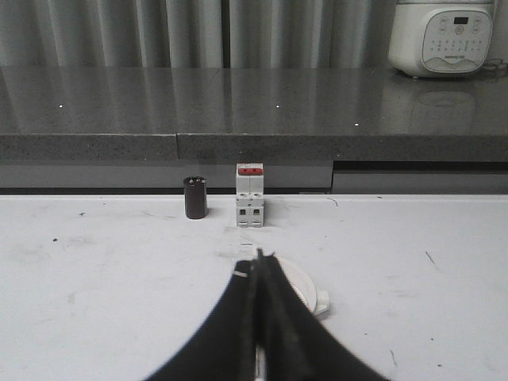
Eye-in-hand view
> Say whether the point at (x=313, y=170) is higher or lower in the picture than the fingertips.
higher
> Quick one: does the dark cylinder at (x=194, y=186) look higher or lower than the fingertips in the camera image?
higher
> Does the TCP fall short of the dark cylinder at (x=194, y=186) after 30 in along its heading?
no
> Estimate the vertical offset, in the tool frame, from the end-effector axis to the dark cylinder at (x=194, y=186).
11.4 cm down
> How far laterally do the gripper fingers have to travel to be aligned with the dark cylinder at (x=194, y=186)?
8.0 cm left
